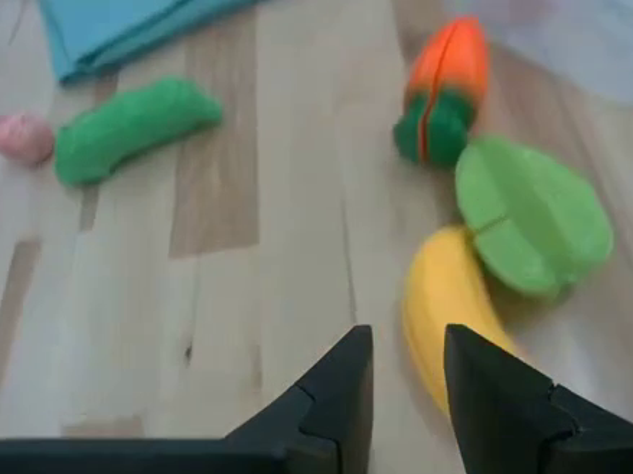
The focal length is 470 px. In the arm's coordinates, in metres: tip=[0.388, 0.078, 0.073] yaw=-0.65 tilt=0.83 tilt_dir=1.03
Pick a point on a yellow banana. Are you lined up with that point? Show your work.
Yellow banana: at (447, 300)
Spot straight below the gripper: (418, 405)
Gap right in the image ≈ 0.012 m
Gap up in the image ≈ 0.033 m
Image right, in the arm's axes = (cos(yaw), sin(yaw)) = (cos(-0.65), sin(-0.65)) = (0.796, -0.605)
Image up, in the arm's axes = (-sin(yaw), cos(yaw)) = (0.605, 0.796)
Move = gap right · image right + gap up · image up = 0.012 · (0.796, -0.605) + 0.033 · (0.605, 0.796) = (0.030, 0.019) m
New position = tip + move = (0.388, 0.078) + (0.030, 0.019) = (0.418, 0.097) m
Length of the move = √(0.030² + 0.019²) = 0.036 m
Lined up (within 0.02 m)? 0.036 ≥ 0.02, so no
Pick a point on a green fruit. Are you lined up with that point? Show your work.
Green fruit: at (531, 209)
Spot straight below the gripper: (418, 405)
Gap right in the image ≈ 0.047 m
Gap up in the image ≈ 0.066 m
Image right, in the arm's axes = (cos(yaw), sin(yaw)) = (cos(-0.65), sin(-0.65)) = (0.796, -0.605)
Image up, in the arm's axes = (-sin(yaw), cos(yaw)) = (0.605, 0.796)
Move = gap right · image right + gap up · image up = 0.047 · (0.796, -0.605) + 0.066 · (0.605, 0.796) = (0.077, 0.024) m
New position = tip + move = (0.388, 0.078) + (0.077, 0.024) = (0.465, 0.102) m
Length of the move = √(0.077² + 0.024²) = 0.081 m
Lined up (within 0.02 m)? 0.081 ≥ 0.02, so no
